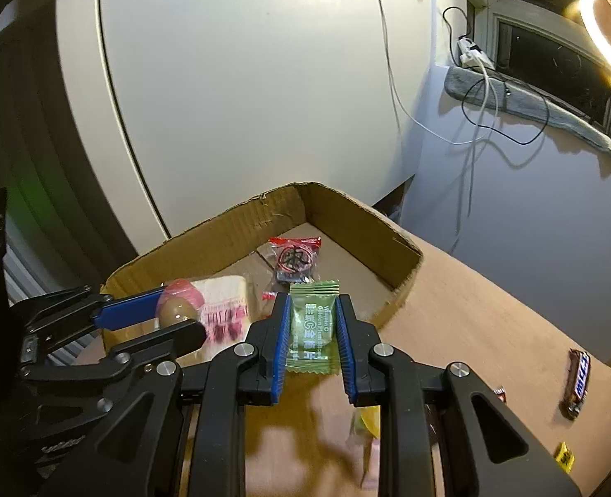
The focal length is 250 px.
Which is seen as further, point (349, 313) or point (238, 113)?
point (238, 113)

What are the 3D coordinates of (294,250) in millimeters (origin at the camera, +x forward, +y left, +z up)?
(239, 10, -2)

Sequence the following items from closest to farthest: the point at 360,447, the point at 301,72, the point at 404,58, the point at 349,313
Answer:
the point at 349,313, the point at 360,447, the point at 301,72, the point at 404,58

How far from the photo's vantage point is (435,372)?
69mm

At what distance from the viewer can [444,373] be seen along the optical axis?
67 mm

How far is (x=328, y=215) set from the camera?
0.285 m

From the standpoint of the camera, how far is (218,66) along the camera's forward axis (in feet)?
0.620

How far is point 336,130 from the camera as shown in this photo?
0.355 m

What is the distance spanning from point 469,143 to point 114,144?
670mm

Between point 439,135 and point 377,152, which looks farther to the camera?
point 439,135

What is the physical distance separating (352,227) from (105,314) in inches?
9.09

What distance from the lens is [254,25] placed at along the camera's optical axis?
0.181m

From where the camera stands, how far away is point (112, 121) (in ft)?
0.476

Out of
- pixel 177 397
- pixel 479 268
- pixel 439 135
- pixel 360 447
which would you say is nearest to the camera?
pixel 177 397

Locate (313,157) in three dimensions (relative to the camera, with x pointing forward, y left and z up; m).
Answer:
(0.354, -0.011, 0.132)

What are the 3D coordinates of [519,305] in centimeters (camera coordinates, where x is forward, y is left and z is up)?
(20.5, -24.0, -6.9)

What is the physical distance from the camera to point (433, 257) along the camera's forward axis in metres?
0.268

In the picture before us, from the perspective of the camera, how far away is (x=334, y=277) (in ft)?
0.842

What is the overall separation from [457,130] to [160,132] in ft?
2.017

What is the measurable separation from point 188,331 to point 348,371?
0.268 ft

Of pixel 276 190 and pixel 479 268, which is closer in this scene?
pixel 276 190

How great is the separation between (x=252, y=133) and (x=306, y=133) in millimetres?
88

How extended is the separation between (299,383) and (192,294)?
0.370ft
